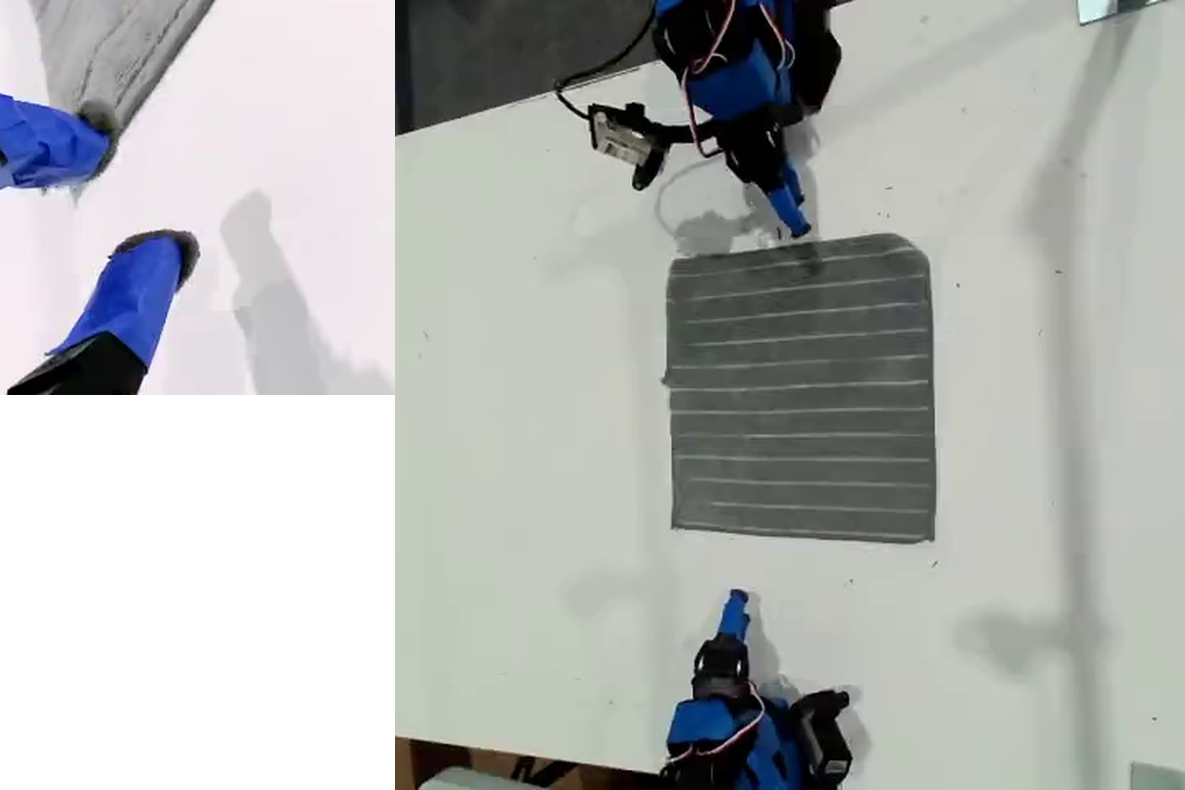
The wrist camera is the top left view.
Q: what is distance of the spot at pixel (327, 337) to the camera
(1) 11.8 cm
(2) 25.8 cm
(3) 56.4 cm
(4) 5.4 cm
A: 1
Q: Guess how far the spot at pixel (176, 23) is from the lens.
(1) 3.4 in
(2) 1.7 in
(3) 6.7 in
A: 3
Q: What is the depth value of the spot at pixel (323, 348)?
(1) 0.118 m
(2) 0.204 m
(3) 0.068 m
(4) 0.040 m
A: 1
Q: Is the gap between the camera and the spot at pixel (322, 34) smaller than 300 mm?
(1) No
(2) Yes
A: 2
